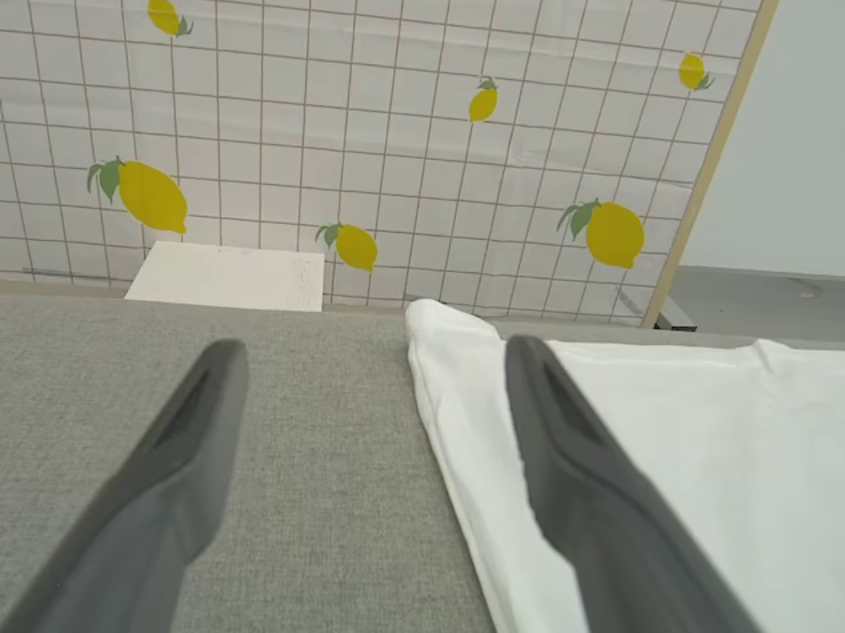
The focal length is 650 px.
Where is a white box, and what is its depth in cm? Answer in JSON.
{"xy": [229, 275], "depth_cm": 79.8}
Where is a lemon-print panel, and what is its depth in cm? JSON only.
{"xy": [165, 56], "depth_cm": 72.5}
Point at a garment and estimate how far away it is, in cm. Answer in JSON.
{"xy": [833, 551], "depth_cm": 22.5}
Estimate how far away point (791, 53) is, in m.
0.887
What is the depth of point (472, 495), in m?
0.234
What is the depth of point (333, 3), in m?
0.700
